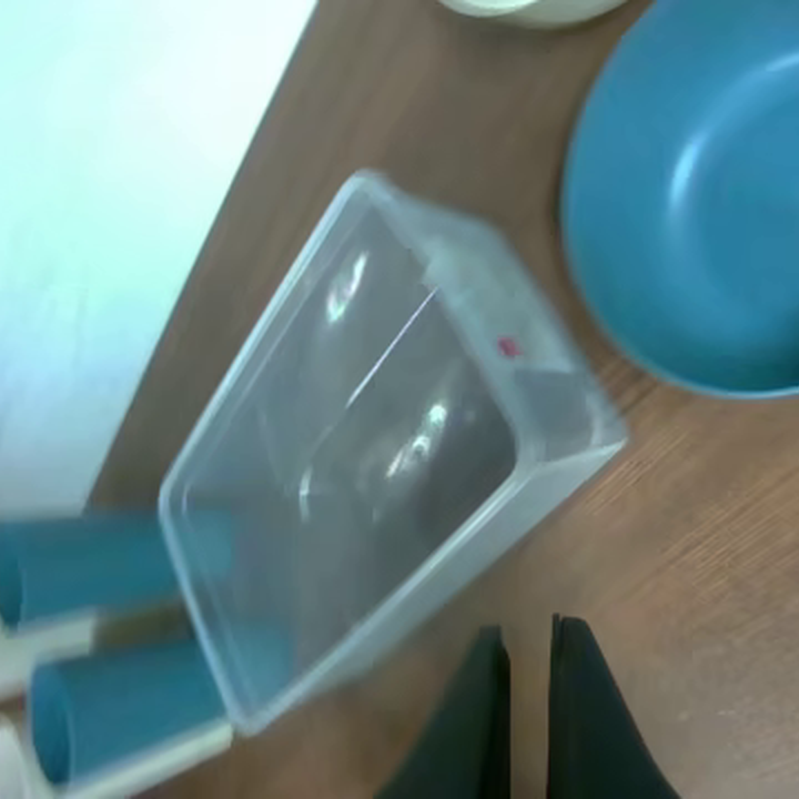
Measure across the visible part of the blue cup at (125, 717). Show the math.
Physical size ≈ 7.1 cm
Opposite edges: (110, 654), (135, 755)
Size in the image = √((135 − 110)² + (755 − 654)²) = 104 px
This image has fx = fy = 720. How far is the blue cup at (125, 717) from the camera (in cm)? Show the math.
Depth = focal length × physical size / size in the image = 720 × 7.1 / 104 = 49.2 cm
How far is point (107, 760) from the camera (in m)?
0.48
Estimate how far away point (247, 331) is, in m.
0.64
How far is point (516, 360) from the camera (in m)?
0.33
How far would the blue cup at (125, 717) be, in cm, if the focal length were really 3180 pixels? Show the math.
Depth = focal length × physical size / size in the image = 3180 × 7.1 / 104 = 217.1 cm
